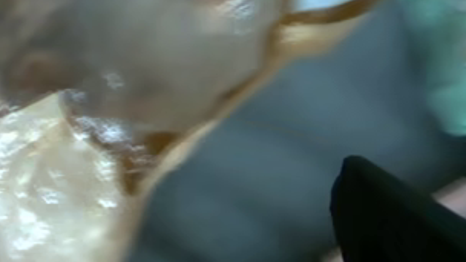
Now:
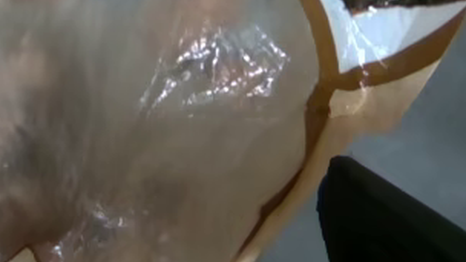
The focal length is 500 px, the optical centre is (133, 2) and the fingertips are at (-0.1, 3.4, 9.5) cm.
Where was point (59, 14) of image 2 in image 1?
out of view
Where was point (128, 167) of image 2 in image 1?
[134, 50]
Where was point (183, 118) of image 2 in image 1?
[180, 24]
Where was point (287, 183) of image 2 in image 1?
[243, 81]
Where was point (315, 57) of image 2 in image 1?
out of view
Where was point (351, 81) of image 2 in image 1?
[301, 20]
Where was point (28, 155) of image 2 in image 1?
[55, 33]
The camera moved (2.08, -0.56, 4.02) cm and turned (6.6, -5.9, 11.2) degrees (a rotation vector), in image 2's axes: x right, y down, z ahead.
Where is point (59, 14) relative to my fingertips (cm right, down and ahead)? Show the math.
Same point in image 1: out of view, so can't triangulate
Estimated depth ≈ 12.3 cm
Right of the camera = (x − centre x) × depth / focal length = (59 − 133) × 12.3 / 500 = -1.8 cm
Down from the camera = (y − centre y) × depth / focal length = (14 − 2) × 12.3 / 500 = 0.3 cm
From the fingertips = (right, down, depth) − fingertips = (-1.8, 0.3, 12.3) − (-0.1, 3.4, 9.5) = (-1.7, -3.1, 2.8) cm
Between the fingers? no
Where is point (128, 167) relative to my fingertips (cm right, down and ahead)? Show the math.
Same point in image 1: (134, 50)
Lens distortion: small
Corrected for the turn = (134, 50) rotated by (-6.6, 5.9, -11.2) degrees = (201, 103)
Parallax in x = 201 − 128 = 73 px
Pixels from centre = 201 − 133 = 68 px
Depth = (focal length × move right − pixels from centre × move ahead) / parallax = (500 × 2.08 − 68 × 4.02) / 73 = (1040 − 273.36) / 73 = 766.64 / 73 = 10.5 cm
Right of the camera = (x − centre x) × depth / focal length = (128 − 133) × 10.5 / 500 = -0.1 cm
Down from the camera = (y − centre y) × depth / focal length = (167 − 2) × 10.5 / 500 = 3.5 cm
From the fingertips = (right, down, depth) − fingertips = (-0.1, 3.5, 10.5) − (-0.1, 3.4, 9.5) = (0.0, 0.1, 1.0) cm
Between the fingers? maybe
